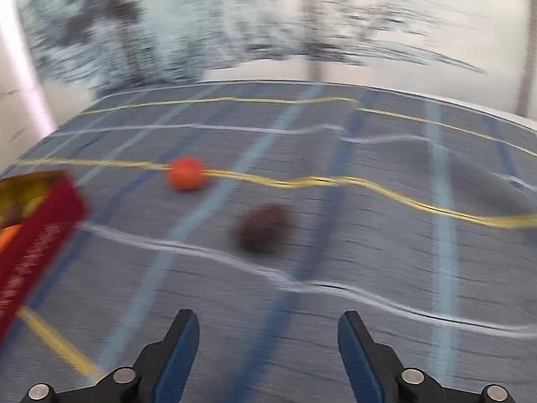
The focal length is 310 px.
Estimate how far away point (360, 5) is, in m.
0.480
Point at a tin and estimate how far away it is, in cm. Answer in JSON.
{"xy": [13, 276], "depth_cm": 19.5}
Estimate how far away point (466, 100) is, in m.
0.513
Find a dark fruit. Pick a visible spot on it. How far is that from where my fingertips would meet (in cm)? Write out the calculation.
Where the fingertips would meet: at (269, 319), depth ≈ 12.9 cm
Dark fruit: at (263, 228), depth ≈ 20.8 cm
Forward = object depth − fingertip depth = 20.8 − 12.9 = 7.9 cm
Right of the fingertips ≈ -0.3 cm
Down from the fingertips ≈ -4.2 cm
Distance = √(forward² + right² + down²) = √(7.9² + (-0.3)² + (-4.2)²) = 9.0 cm
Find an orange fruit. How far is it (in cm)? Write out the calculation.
Pixel: (186, 172)
Edges: (165, 174), (206, 174)
Size in pixels = 206 − 165 = 41 px
Real size ≈ 4.0 cm
Depth = focal length × real size / size in pixels = 310 × 4.0 / 41 = 30.2 cm
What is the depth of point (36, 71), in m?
0.750
